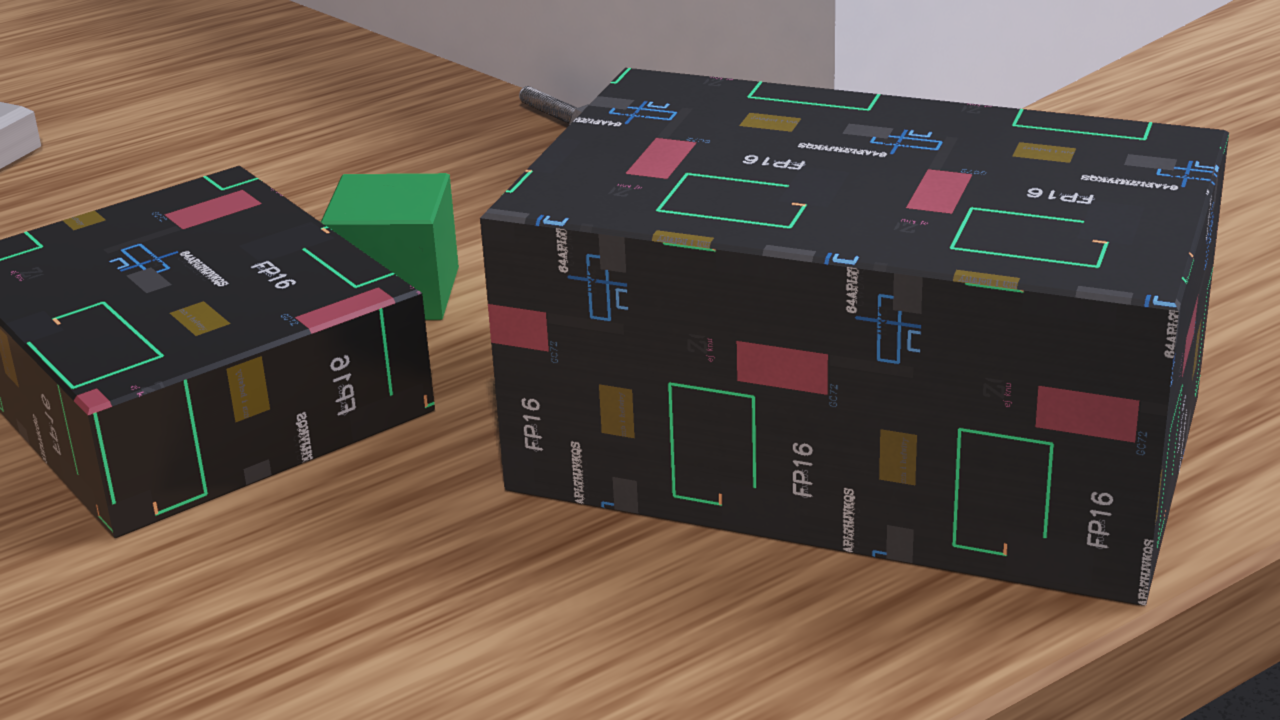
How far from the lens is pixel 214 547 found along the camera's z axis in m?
0.371

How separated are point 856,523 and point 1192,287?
0.072 m

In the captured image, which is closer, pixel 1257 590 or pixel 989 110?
pixel 1257 590

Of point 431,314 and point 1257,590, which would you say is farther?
point 431,314

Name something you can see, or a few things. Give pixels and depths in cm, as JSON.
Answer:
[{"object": "block", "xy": [402, 228], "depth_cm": 43.1}]

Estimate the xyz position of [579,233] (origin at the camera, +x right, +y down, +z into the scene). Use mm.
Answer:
(-11, -22, 347)

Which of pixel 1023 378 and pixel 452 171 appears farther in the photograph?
pixel 452 171

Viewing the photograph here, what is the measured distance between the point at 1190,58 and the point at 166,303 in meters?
0.305

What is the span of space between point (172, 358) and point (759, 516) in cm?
11.5

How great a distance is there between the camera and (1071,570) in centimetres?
34.5

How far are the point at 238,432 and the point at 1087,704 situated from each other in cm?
16.6

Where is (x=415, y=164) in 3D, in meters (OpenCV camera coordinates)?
(-0.058, -0.051, 0.516)

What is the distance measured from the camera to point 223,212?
1.407 feet

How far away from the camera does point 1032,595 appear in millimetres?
348

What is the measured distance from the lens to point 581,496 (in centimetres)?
37.6

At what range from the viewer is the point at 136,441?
1.208ft

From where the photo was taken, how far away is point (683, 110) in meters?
0.388

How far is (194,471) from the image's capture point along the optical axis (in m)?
0.379
